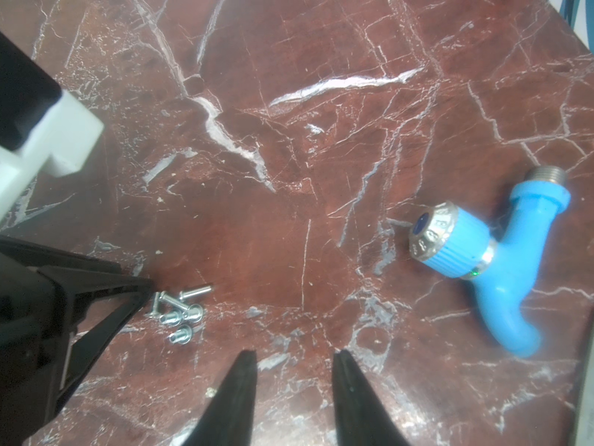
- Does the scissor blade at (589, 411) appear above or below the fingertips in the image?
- below
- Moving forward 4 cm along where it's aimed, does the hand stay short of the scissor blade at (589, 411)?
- no
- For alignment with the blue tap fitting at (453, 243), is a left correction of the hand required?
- no
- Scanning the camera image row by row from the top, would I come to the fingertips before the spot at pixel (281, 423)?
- yes
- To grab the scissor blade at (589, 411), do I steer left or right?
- right
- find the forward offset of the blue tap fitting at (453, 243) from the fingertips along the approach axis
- about 58 mm
